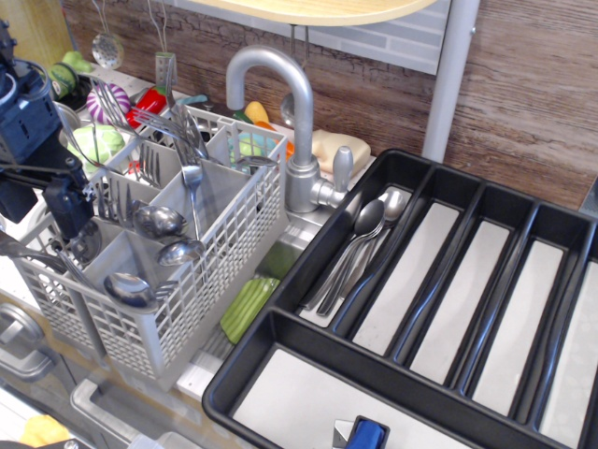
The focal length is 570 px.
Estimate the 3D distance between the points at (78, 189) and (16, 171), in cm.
5.1
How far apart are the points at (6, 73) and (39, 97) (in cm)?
2.3
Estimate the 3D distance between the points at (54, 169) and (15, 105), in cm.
4.3
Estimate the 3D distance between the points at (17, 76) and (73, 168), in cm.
6.4
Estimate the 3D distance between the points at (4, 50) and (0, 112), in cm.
3.5
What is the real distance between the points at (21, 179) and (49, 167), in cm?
4.2
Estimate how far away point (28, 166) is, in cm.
35.2
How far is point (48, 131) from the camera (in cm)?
37.0
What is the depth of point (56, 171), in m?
0.350
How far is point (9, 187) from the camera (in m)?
0.400
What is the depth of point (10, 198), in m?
0.403
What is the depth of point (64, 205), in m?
0.366
